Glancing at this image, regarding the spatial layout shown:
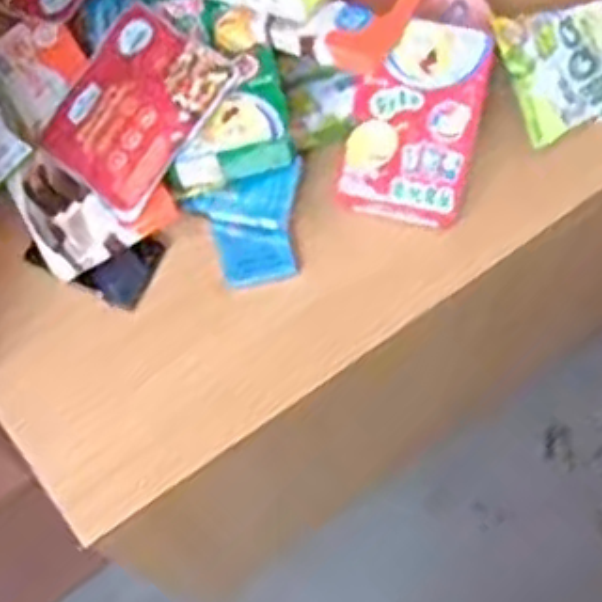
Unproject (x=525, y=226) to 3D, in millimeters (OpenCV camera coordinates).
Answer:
(179, -57, 856)

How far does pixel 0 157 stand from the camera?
797mm

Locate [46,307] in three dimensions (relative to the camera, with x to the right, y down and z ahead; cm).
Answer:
(-19.7, 0.7, 81.8)

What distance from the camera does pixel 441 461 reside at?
1547mm

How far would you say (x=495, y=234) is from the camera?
86.2 centimetres

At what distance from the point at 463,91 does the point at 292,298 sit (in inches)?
8.11

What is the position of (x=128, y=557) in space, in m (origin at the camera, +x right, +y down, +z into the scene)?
(-0.263, 0.390, 1.558)

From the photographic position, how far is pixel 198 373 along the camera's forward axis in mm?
848

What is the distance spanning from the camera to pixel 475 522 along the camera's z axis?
1535 mm

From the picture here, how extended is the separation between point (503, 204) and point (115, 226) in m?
0.308

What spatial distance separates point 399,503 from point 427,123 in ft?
2.924

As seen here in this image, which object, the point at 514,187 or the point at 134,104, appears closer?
the point at 134,104

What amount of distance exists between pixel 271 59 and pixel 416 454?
87.5 centimetres

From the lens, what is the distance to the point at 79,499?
0.768 meters

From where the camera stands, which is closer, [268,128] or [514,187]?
[268,128]

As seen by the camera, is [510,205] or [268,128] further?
[510,205]

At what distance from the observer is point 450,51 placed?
79.7cm

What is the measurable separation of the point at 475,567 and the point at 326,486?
0.841 ft

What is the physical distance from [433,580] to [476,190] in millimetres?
871

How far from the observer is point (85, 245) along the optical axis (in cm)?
77.7

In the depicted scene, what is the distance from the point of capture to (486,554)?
1532 mm
